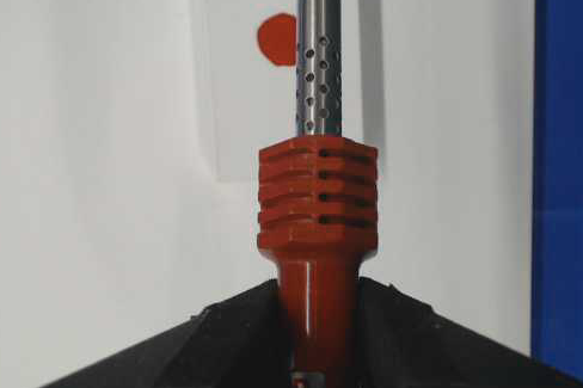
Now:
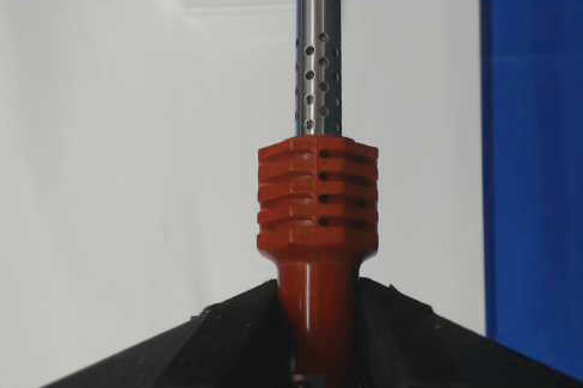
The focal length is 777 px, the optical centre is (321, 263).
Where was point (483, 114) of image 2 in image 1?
[532, 273]
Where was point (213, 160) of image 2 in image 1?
hidden
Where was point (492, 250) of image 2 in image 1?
out of view
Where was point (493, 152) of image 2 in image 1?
[543, 312]
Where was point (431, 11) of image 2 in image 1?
[481, 169]
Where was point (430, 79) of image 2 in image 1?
[477, 240]
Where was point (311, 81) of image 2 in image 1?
moved
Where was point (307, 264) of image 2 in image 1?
moved
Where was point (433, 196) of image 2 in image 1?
hidden
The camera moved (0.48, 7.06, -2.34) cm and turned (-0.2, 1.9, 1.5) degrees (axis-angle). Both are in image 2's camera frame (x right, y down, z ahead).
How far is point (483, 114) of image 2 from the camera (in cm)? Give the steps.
Same point in image 1: (532, 273)
Lens distortion: small
Corrected for the turn = (532, 273) rotated by (0.2, -1.9, -1.5) degrees = (505, 265)
Parallax in y = 265 - 114 = 151 px
Pixels from centre = 265 - 263 = 2 px
Depth = (focal length * move down - pixels from centre * move ahead) / parallax = (777 * 7.06 - 2 * (-2.34)) / 151 = (5485.62 - (-4.68)) / 151 = 5490.3 / 151 = 36.4 cm
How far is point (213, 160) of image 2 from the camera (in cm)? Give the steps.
Same point in image 1: hidden, so can't triangulate
Depth by eye ~ 33.6 cm
